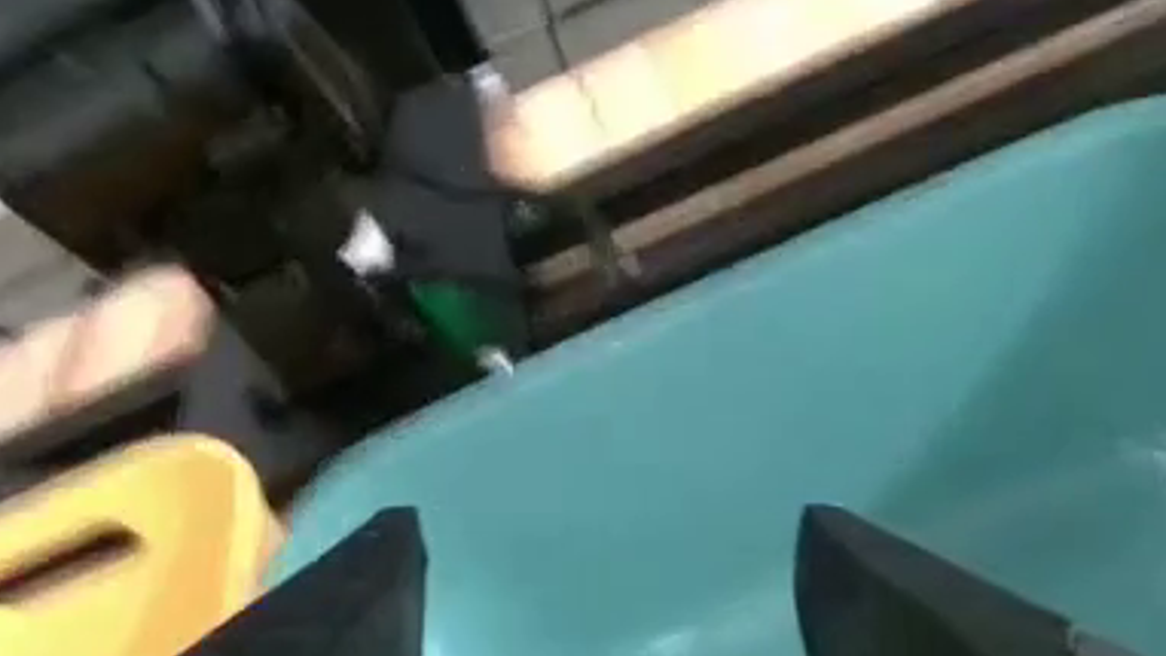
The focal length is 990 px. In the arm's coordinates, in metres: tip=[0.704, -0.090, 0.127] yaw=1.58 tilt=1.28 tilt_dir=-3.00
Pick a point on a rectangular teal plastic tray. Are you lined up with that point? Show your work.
Rectangular teal plastic tray: at (1124, 410)
Where the gripper would land if lowered straight down: below the image
Error right in the image ~ 0.082 m
Error up in the image ~ 0.080 m
Image right, in the arm's axes = (cos(yaw), sin(yaw)) = (cos(1.58), sin(1.58)) = (-0.009, 1.000)
Image up, in the arm's axes = (-sin(yaw), cos(yaw)) = (-1.000, -0.009)
Move = error right * image right + error up * image up = 0.082 * (-0.009, 1.000) + 0.080 * (-1.000, -0.009) = (-0.081, 0.081) m
Goal = tip + move = (0.704, -0.090) + (-0.081, 0.081) = (0.623, -0.009) m
Length of the move = sqrt((-0.081)**2 + 0.081**2) = 0.115 m
Lined up (within 0.02 m)? 0.115 >= 0.02, so no
